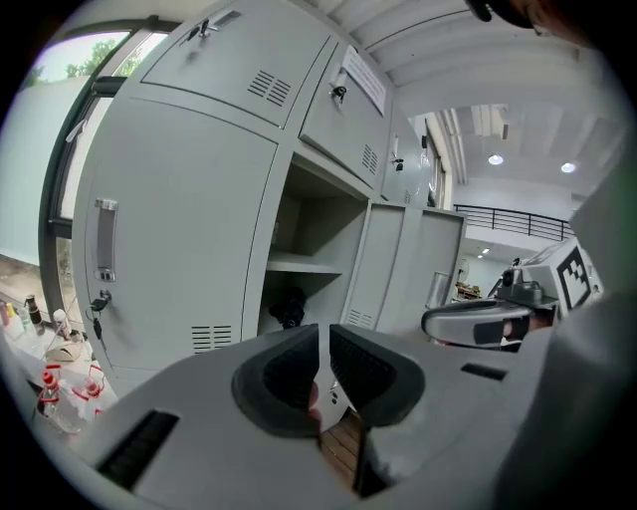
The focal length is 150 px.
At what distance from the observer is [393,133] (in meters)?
0.41

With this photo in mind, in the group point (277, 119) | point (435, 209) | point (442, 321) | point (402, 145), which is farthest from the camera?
point (402, 145)

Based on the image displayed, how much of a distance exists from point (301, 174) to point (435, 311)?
15.51 inches

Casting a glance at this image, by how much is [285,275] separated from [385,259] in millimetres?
489

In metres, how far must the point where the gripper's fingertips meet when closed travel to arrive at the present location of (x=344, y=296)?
0.34

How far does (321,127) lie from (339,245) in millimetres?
329

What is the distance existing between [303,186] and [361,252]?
0.28m

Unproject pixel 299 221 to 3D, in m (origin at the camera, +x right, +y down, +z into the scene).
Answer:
(-0.097, -0.148, 0.687)

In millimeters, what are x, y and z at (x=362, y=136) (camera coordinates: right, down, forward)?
(108, -294, 316)

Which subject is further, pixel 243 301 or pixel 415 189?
pixel 415 189

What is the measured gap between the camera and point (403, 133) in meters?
0.45

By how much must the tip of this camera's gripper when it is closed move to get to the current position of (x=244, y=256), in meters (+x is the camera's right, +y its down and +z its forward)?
(-0.125, -0.049, 0.109)

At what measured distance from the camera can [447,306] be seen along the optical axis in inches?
5.25

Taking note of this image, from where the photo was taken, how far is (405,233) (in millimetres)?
339

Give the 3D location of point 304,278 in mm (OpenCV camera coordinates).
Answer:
(-65, 103, 609)

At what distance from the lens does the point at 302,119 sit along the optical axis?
222 mm

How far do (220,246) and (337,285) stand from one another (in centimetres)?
35.5

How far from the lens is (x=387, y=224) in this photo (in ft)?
1.23

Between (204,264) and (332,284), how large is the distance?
374 millimetres

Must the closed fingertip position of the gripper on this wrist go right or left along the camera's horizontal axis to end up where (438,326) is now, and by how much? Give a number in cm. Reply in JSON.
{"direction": "right", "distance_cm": 11.7}

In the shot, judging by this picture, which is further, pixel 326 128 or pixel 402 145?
pixel 402 145

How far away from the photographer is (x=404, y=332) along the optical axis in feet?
1.09

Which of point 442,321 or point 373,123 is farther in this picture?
point 373,123

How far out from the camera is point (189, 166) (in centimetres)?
14.5

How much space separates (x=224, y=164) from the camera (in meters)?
0.17

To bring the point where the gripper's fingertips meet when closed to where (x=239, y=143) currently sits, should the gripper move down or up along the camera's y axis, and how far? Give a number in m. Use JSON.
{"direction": "up", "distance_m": 0.214}

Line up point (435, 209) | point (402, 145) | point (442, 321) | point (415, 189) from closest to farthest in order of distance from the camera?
point (442, 321) → point (435, 209) → point (402, 145) → point (415, 189)
